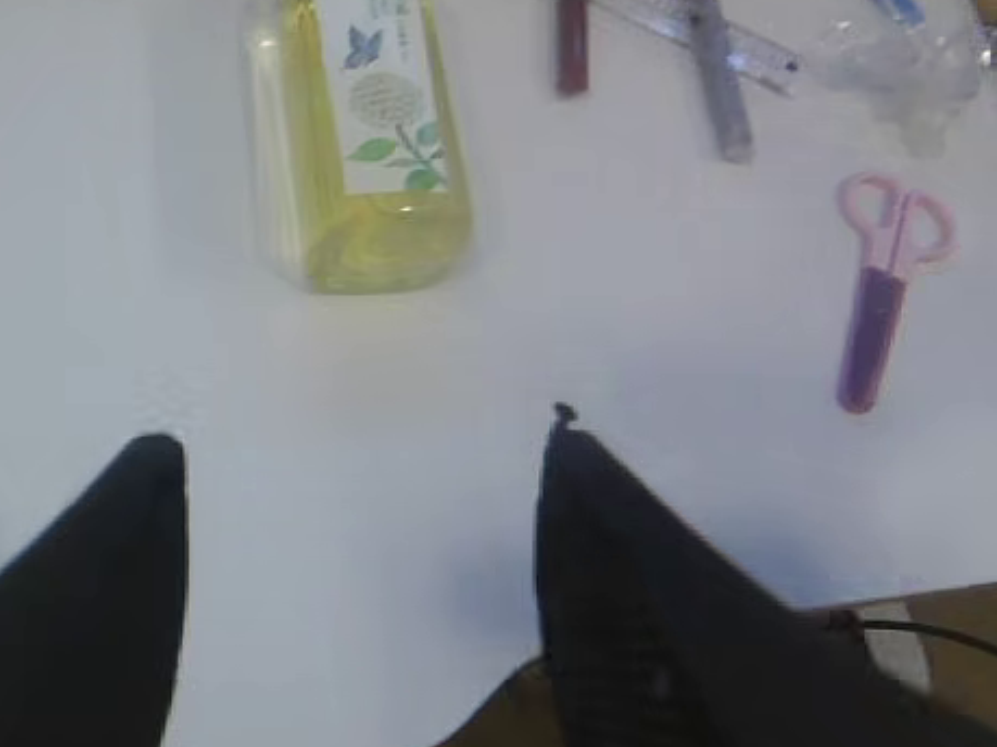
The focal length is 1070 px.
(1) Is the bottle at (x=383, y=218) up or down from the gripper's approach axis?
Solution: down
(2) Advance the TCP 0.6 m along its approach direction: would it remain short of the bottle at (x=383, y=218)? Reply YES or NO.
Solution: NO
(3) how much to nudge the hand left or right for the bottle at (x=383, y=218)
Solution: right by 0.010 m
